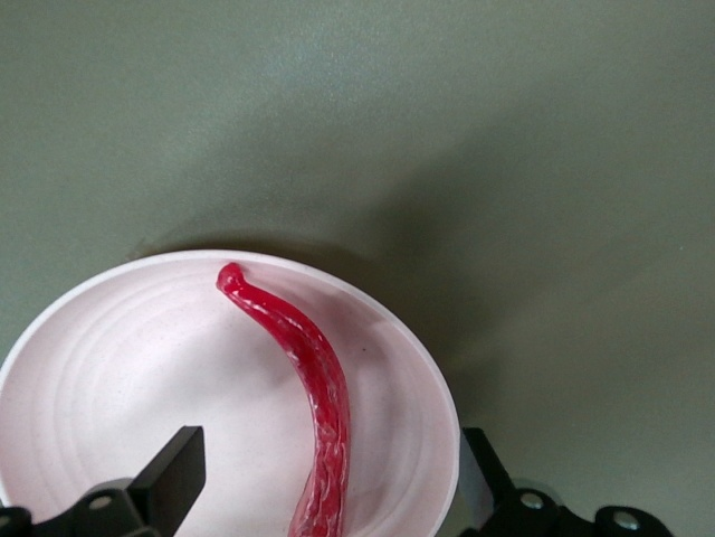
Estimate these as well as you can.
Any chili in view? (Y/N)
Y

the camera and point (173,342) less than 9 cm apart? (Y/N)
N

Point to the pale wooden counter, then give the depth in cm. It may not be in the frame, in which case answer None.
None

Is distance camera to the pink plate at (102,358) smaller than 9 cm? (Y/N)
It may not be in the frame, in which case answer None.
N

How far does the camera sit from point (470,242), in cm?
19 cm

